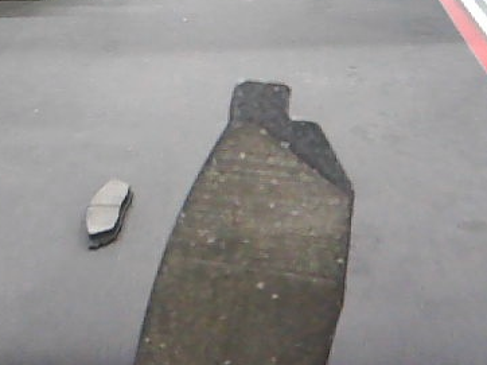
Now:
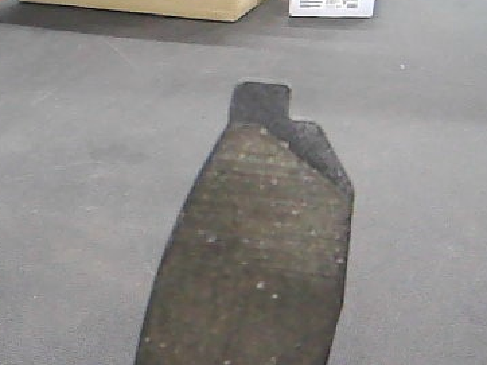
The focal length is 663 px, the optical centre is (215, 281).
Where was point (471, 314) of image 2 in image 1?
hidden
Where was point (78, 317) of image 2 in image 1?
out of view
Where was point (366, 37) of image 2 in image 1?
[154, 1]
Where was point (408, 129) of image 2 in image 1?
[192, 60]
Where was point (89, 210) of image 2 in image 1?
out of view
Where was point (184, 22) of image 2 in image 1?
out of view
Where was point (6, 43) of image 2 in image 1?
out of view
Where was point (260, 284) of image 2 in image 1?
moved
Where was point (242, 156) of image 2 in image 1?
moved
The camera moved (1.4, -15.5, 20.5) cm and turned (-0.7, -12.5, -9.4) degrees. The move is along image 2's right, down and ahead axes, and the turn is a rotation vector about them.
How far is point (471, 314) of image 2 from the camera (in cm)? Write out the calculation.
Same point in image 1: hidden, so can't triangulate
Depth ≈ 52.2 cm
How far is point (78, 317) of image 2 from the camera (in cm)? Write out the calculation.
Same point in image 1: out of view, so can't triangulate
Depth ≈ 54.0 cm
